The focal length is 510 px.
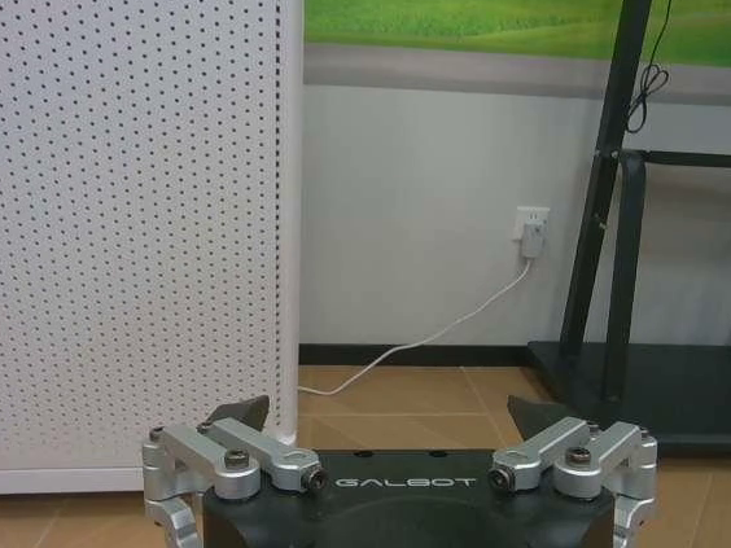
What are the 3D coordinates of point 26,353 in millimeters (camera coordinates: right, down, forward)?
(-470, 110, 696)

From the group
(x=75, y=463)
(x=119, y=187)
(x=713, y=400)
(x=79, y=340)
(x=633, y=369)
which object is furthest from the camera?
(x=633, y=369)

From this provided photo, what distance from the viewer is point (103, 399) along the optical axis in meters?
0.728

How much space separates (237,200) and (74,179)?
7.94 inches

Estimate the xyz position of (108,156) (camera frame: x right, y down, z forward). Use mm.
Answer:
(-319, -146, 632)

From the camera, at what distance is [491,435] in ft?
3.499

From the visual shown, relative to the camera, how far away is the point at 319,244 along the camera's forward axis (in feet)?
4.090

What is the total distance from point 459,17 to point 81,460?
1.111 meters

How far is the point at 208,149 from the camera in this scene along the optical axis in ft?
2.107

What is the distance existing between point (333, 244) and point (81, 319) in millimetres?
654

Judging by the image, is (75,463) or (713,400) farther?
(713,400)

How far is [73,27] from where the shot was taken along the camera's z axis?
58.7 centimetres

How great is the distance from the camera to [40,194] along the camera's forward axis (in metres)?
0.637

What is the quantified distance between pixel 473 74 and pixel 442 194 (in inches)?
10.87

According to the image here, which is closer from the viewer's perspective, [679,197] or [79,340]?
[79,340]

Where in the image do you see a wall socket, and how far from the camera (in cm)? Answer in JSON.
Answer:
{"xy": [533, 227], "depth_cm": 124.6}

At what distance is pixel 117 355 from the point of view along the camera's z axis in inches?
27.97

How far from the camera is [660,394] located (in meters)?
1.098
